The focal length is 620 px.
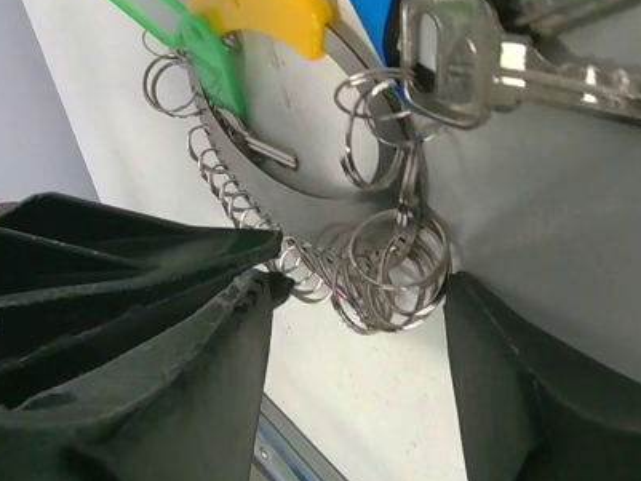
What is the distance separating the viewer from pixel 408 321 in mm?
172

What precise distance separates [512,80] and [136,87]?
0.293m

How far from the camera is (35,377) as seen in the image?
0.158 meters

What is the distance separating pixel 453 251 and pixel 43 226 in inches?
4.86

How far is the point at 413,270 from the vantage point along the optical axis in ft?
0.533

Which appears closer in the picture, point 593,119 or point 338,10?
point 593,119

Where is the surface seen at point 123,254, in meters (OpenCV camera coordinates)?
(-0.055, 0.004, 0.180)

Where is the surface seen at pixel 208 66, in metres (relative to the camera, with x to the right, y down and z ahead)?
(-0.039, -0.061, 0.219)

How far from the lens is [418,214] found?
0.150m

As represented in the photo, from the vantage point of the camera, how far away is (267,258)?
178mm

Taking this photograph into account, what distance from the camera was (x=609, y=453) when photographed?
0.053m

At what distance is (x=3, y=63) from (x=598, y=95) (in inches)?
28.35

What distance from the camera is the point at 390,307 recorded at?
0.568 feet

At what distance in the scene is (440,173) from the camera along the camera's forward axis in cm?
13.8

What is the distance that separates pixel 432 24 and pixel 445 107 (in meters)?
0.015

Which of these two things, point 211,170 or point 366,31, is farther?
point 211,170

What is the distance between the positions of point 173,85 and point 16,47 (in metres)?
0.488

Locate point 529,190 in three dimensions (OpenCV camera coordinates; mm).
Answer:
(40, -9, 115)

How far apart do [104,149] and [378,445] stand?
399mm

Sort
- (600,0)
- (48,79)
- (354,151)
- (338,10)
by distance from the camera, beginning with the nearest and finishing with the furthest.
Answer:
(600,0), (338,10), (354,151), (48,79)

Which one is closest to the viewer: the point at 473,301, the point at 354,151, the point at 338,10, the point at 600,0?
the point at 600,0

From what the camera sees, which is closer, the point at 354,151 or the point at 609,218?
the point at 609,218

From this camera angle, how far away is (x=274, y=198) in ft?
0.762
